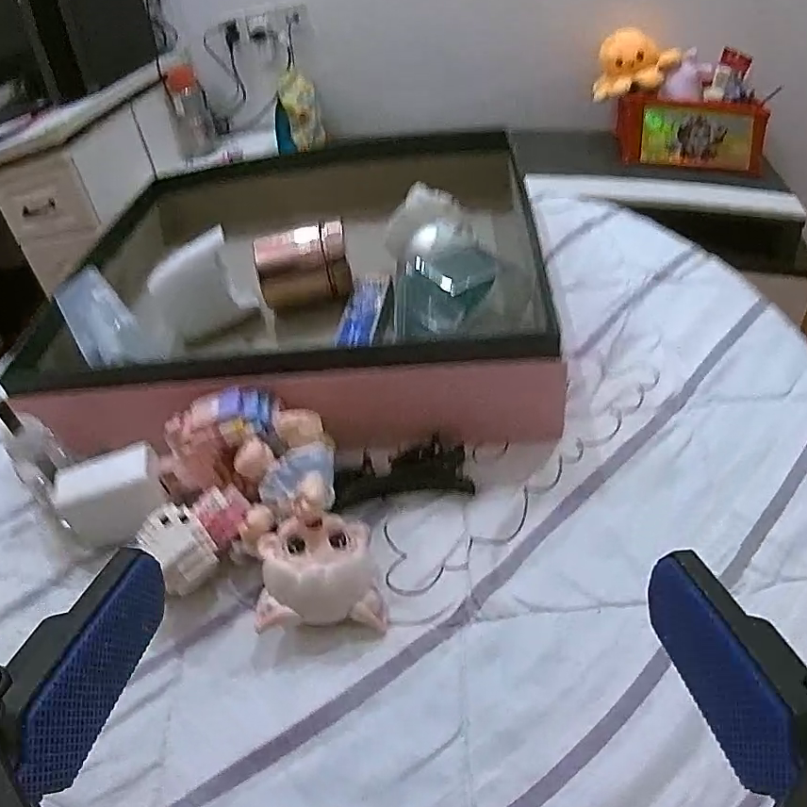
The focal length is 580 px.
Q: To put a marker next to the rose-gold cylinder at pixel (301, 265) on the side farthest from the orange plush, should it go on the right or left of the rose-gold cylinder at pixel (301, 265) in the photo?
A: left
Q: A lid slides in horizontally and hides the orange plush only after hiding the rose-gold cylinder at pixel (301, 265). From which side of the image does it enter: right or left?
A: left
Q: Leaving out the nearer of the orange plush and the rose-gold cylinder at pixel (301, 265) to the camera, is the orange plush the one left?
A: yes
